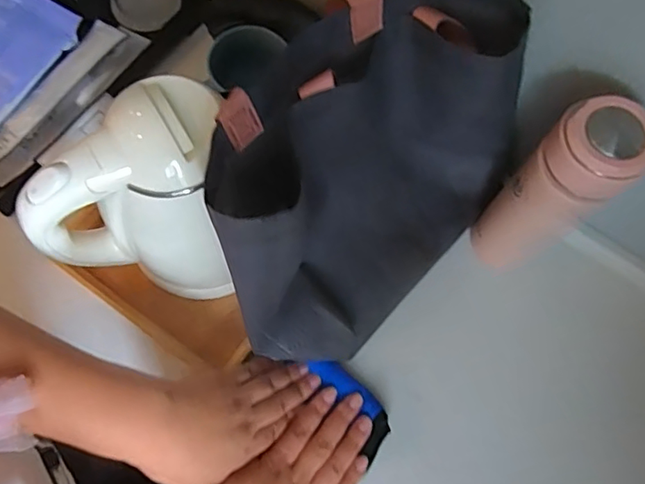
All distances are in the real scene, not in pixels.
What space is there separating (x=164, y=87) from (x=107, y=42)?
10.30 inches

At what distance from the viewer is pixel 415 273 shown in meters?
0.54

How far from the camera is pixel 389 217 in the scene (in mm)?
522

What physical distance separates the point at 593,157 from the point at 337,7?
20.2 centimetres

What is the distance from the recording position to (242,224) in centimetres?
30.6

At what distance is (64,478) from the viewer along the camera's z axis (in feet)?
1.40

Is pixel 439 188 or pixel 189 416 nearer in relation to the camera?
pixel 189 416

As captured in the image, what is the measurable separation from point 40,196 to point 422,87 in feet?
0.98

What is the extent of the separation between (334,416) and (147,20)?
0.49 metres

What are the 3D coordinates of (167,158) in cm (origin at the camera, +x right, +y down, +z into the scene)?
(-11.1, -6.0, 38.6)

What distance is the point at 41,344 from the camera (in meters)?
0.34

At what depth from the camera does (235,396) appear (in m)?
0.43

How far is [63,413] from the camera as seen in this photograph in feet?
1.04

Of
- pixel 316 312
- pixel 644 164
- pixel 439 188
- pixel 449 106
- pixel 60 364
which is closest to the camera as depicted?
pixel 60 364

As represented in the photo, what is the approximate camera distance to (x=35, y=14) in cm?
60.7

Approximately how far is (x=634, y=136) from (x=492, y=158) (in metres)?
0.16

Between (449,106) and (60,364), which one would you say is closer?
(60,364)

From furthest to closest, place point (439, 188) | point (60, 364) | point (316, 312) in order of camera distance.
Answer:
point (439, 188) > point (316, 312) > point (60, 364)

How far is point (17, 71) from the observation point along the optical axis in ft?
1.91

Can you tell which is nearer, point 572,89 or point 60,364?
point 60,364

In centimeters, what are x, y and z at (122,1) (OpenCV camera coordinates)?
(-23.6, -28.3, 63.9)

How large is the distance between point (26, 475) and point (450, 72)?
0.40 meters

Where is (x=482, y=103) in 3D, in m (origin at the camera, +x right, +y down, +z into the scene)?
(0.121, -0.105, 0.419)
